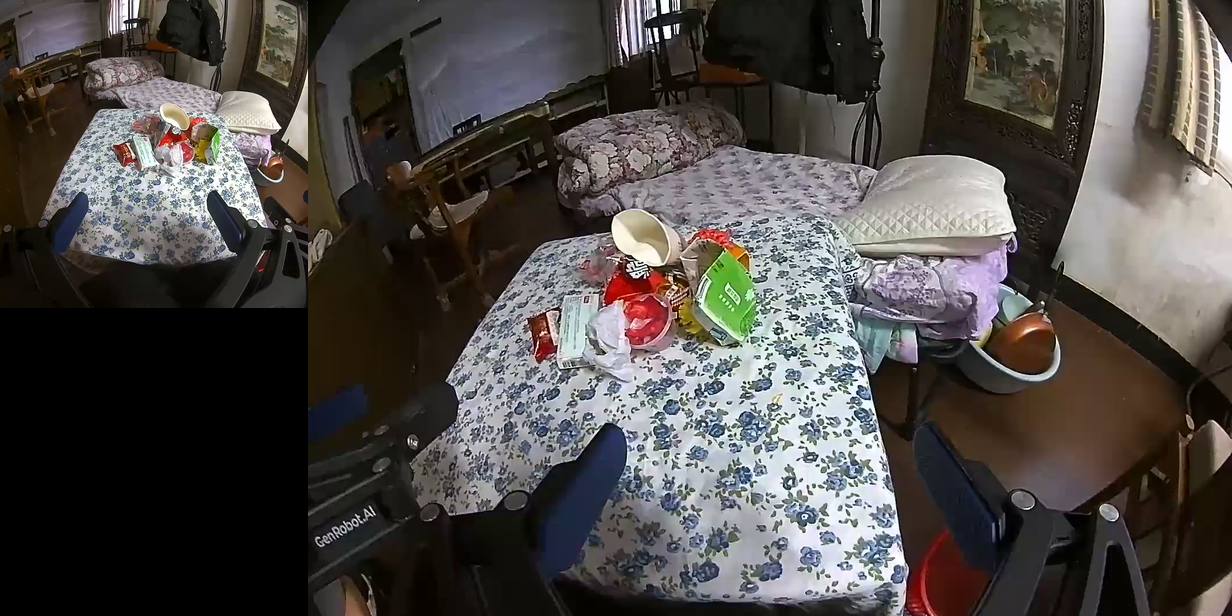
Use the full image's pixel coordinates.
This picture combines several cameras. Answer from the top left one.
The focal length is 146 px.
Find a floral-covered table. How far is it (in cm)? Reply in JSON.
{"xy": [147, 227], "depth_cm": 23.3}
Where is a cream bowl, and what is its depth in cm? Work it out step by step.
Position in the image: (175, 116)
Endpoints: (161, 105), (188, 128)
Size in pixels = sqrt((188 - 161)^2 + (128 - 105)^2) = 35 px
True size ≈ 9.2 cm
Distance from the camera = focal length * true size / size in pixels = 146 * 9.2 / 35 = 38.4 cm
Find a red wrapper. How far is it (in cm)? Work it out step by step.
Position in the image: (125, 153)
Endpoints: (120, 144), (129, 164)
Size in pixels = sqrt((129 - 120)^2 + (164 - 144)^2) = 22 px
True size ≈ 5.4 cm
Distance from the camera = focal length * true size / size in pixels = 146 * 5.4 / 22 = 35.8 cm
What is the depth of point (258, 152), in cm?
49.9
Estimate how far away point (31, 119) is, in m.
1.258
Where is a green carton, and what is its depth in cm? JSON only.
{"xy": [213, 142], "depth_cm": 29.7}
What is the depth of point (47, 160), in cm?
101.2
